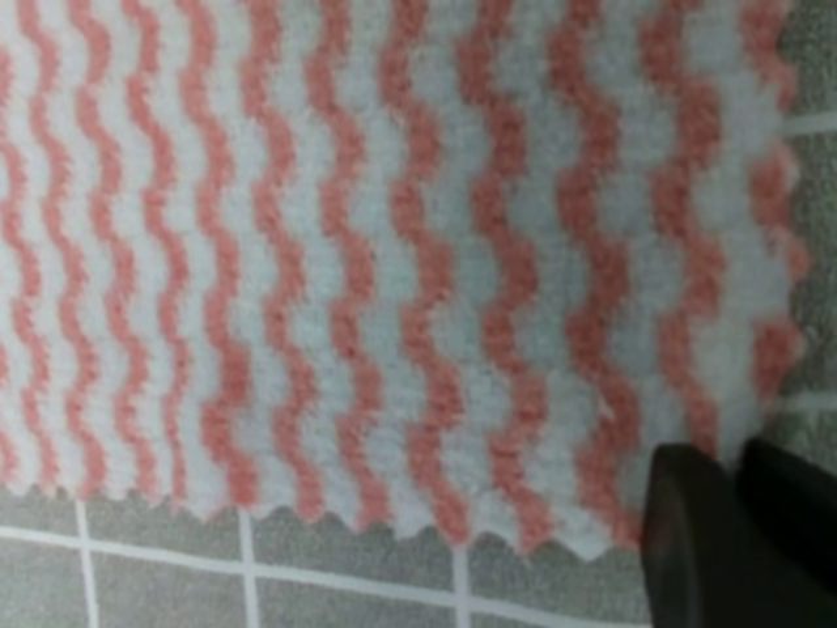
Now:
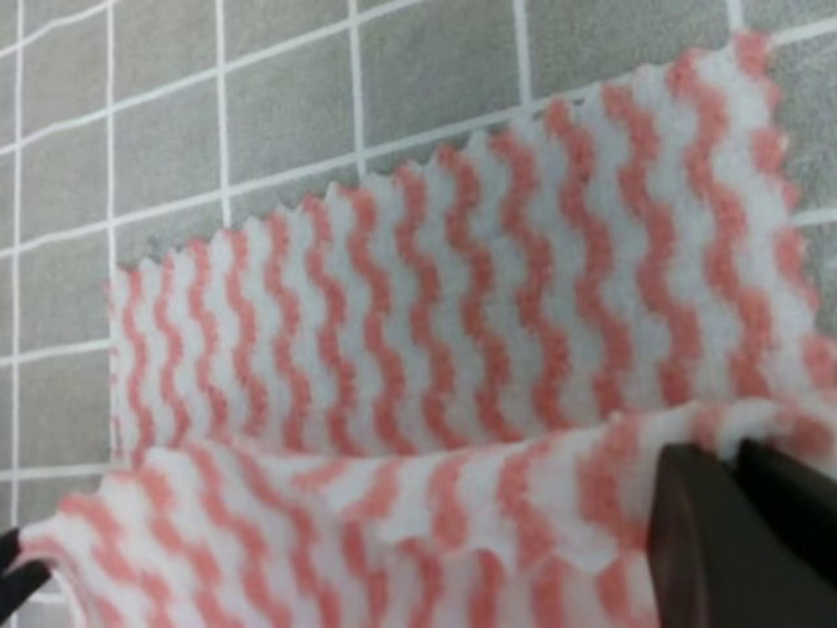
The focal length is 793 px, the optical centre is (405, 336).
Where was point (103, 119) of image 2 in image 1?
out of view
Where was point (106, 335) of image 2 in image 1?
out of view
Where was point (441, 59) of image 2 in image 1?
out of view
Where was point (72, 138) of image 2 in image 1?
out of view
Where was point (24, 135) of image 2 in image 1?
out of view
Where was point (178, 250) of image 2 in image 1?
out of view
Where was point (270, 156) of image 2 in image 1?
out of view
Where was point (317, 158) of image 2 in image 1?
out of view
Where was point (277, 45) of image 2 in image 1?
out of view
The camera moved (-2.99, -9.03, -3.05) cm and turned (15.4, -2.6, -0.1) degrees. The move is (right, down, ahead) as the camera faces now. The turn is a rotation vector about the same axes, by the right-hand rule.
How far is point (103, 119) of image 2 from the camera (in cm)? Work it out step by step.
Same point in image 1: out of view, so can't triangulate
Depth by eye ~ 26.8 cm
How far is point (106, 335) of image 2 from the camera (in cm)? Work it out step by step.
Same point in image 1: out of view, so can't triangulate
Depth by eye ~ 25.6 cm
